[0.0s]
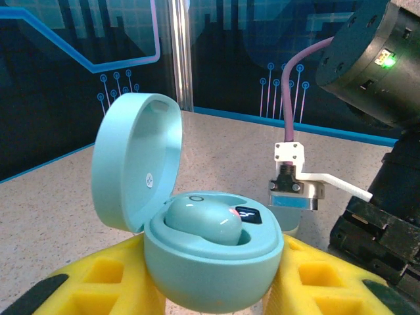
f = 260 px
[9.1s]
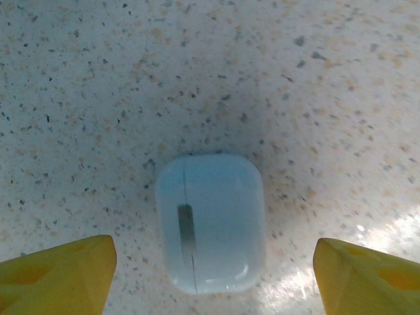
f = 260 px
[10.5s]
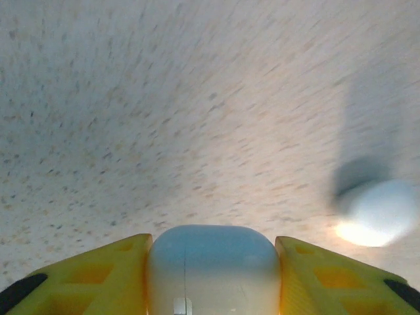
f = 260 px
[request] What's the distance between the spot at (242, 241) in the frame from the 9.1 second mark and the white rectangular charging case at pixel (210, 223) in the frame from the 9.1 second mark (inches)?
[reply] 0.6 inches.
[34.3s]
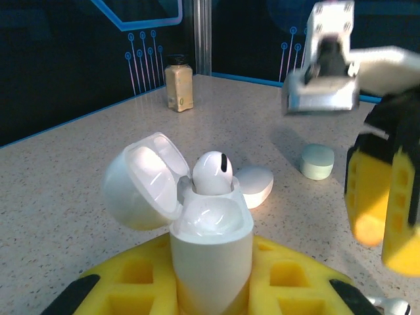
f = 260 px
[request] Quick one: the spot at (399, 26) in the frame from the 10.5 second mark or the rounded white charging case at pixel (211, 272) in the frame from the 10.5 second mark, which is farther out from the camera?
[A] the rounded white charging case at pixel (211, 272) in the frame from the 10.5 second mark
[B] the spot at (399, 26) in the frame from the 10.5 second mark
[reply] [B]
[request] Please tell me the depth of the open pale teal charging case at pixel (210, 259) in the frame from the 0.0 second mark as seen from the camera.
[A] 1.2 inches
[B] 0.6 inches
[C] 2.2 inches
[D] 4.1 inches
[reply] [C]
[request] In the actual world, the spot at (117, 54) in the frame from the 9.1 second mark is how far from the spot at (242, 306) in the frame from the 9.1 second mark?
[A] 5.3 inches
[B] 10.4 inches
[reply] [A]
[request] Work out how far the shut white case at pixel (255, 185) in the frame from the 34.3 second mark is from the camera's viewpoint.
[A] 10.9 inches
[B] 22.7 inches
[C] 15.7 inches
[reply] [A]
